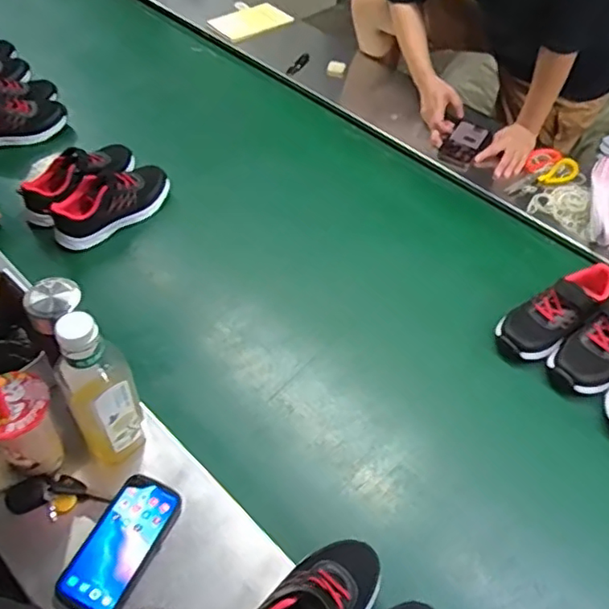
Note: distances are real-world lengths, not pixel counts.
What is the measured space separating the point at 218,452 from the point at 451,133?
2.729ft

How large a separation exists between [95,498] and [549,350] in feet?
2.272

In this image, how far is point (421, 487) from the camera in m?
0.779

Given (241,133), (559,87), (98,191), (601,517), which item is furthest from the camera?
(241,133)

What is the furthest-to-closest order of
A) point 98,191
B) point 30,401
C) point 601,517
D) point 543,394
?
point 98,191, point 543,394, point 601,517, point 30,401

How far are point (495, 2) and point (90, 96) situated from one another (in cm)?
85.2

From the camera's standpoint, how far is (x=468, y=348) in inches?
36.89

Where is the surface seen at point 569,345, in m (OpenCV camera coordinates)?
(0.406, 0.063, 0.886)

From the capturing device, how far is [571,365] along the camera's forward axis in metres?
0.875

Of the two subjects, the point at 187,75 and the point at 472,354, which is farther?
the point at 187,75

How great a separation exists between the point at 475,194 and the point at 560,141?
0.394 meters

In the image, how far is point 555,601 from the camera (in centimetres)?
70.2

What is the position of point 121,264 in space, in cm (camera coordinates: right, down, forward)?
(-32.7, -7.2, 103.4)

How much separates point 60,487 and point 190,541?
0.181 metres

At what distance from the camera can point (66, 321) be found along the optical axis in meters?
0.617

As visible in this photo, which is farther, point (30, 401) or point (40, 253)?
point (40, 253)

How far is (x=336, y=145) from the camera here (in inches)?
50.52

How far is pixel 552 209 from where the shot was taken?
1.111 metres

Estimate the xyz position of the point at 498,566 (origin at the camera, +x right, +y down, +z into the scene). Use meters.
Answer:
(0.242, 0.327, 0.719)

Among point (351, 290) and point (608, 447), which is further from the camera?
point (351, 290)

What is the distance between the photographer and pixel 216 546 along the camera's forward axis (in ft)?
2.314

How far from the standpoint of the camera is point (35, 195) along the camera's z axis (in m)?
1.073

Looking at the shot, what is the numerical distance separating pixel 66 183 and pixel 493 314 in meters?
0.792
